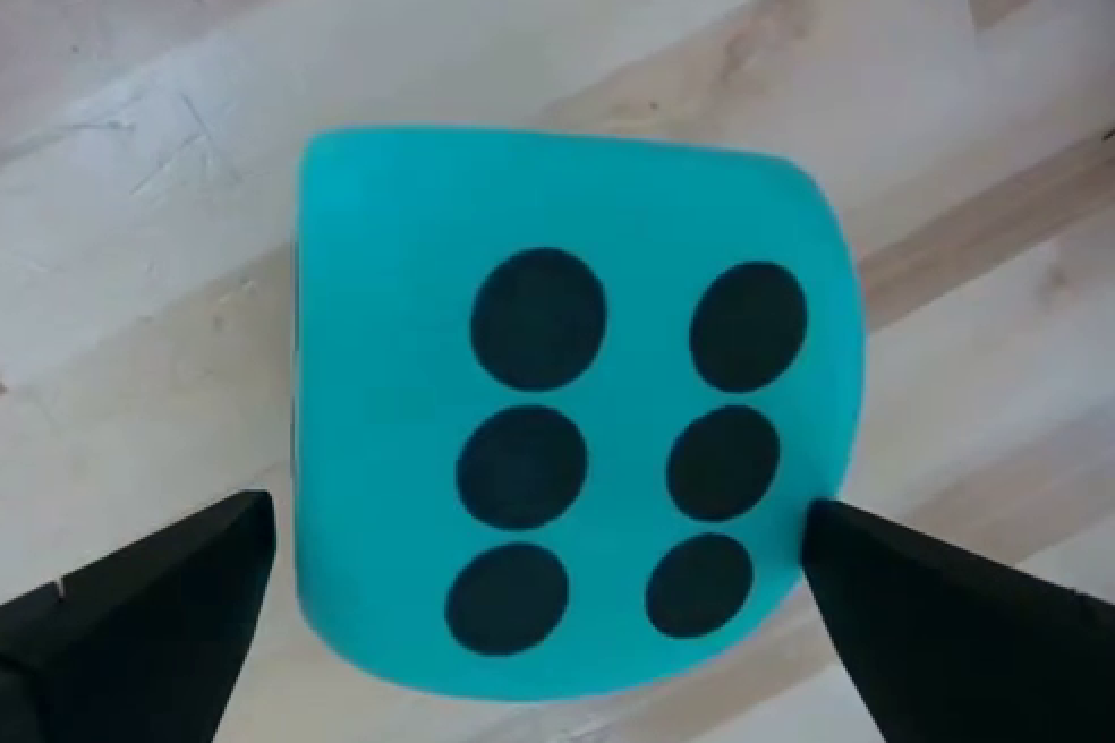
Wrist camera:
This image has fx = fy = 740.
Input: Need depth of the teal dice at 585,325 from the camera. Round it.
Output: about 9 cm
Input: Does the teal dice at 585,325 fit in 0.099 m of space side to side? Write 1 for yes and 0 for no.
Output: 1
